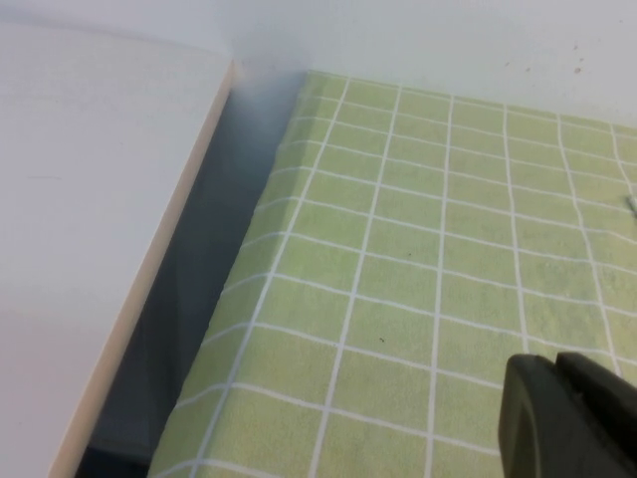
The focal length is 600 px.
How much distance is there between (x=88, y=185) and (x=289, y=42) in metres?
0.24

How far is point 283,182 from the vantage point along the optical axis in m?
0.42

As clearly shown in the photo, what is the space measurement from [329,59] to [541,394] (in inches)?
19.31

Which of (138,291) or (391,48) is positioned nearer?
(138,291)

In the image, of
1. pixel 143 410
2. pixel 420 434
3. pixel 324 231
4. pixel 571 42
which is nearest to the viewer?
pixel 420 434

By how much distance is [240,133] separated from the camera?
601 mm

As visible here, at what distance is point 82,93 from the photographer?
487 millimetres

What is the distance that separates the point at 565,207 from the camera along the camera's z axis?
0.43m

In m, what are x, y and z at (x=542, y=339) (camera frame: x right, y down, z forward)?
(0.124, 0.050, 0.329)

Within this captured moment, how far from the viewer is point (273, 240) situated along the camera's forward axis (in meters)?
0.36

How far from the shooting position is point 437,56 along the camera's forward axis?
1.749 ft

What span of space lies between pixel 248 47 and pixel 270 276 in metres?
0.29

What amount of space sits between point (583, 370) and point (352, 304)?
22.9 cm

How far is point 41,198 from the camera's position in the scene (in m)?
0.38

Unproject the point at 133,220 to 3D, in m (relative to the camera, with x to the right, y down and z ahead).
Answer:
(-0.113, -0.016, 0.378)

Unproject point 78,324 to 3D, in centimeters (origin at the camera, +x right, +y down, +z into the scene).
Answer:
(-12.1, 4.0, 31.0)

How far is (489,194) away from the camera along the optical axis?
43.3 centimetres

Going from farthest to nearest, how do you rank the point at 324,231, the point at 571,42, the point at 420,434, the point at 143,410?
the point at 143,410, the point at 571,42, the point at 324,231, the point at 420,434

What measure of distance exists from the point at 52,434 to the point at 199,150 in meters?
0.26

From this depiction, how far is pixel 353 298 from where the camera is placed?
13.05 inches

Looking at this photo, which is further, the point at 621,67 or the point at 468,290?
the point at 621,67

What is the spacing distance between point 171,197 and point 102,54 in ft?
0.72
